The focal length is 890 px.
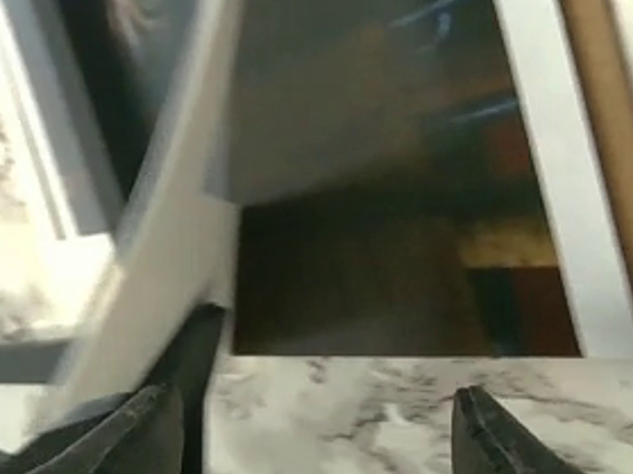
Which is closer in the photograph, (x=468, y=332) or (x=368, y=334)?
(x=468, y=332)

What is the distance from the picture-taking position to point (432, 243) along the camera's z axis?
22.1 cm

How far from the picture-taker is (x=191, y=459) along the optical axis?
234 mm

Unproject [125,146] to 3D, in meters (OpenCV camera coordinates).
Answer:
(-0.068, -0.032, 0.325)

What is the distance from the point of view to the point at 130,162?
0.326m

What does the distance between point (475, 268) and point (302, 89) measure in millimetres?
72

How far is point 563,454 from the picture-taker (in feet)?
0.683

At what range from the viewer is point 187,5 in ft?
0.921

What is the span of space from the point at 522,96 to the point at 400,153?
0.043m

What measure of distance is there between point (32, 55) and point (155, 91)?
0.105 metres

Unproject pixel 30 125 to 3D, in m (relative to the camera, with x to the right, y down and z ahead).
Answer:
(-0.130, -0.050, 0.415)

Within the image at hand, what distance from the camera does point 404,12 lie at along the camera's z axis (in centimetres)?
20.7

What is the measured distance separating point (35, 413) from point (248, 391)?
276mm

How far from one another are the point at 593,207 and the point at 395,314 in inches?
3.00

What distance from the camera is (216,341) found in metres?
0.228

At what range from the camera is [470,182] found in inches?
8.09

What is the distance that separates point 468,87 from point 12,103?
0.951 ft

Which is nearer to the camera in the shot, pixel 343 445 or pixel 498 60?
pixel 498 60

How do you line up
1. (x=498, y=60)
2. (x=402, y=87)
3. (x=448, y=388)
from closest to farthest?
(x=498, y=60)
(x=402, y=87)
(x=448, y=388)

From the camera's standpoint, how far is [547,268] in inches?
7.61

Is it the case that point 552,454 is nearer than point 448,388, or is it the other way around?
point 552,454

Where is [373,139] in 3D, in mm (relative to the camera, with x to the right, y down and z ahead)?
(15, -25, 228)

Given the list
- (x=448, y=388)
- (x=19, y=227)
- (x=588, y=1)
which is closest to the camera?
(x=588, y=1)
